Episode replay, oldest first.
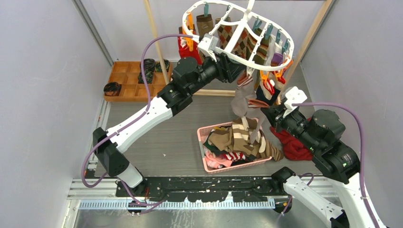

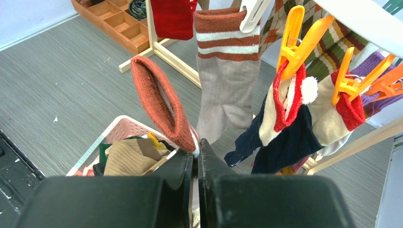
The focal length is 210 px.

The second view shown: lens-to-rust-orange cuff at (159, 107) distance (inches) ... 4.1
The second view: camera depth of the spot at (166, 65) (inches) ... 26.3
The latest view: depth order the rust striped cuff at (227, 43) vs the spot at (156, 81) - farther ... rust striped cuff at (227, 43)
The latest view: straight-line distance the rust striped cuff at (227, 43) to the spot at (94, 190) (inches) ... 7.8
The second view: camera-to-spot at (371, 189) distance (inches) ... 21.1
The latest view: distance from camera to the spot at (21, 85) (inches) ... 22.4
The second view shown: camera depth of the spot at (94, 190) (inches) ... 1.3
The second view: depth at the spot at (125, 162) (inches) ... 14.8
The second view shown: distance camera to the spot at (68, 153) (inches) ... 19.2
